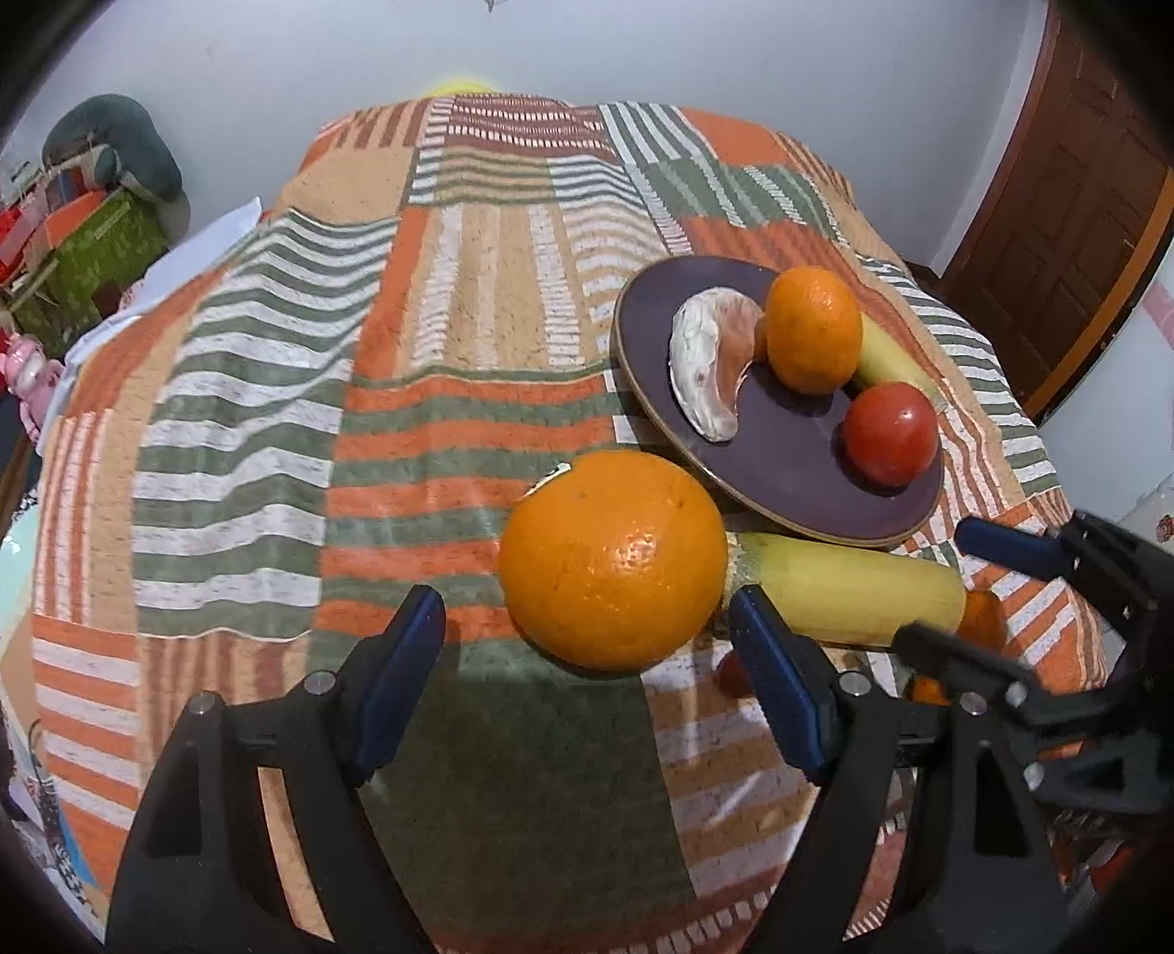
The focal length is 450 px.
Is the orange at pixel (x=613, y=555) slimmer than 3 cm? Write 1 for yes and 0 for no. 0
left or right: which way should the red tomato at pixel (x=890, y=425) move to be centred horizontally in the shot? left
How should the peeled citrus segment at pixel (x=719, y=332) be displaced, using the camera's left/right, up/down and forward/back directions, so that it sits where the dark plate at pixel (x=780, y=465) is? right: 2 cm / down: 6 cm / back: 1 cm
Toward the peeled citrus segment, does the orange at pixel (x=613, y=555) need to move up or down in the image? up
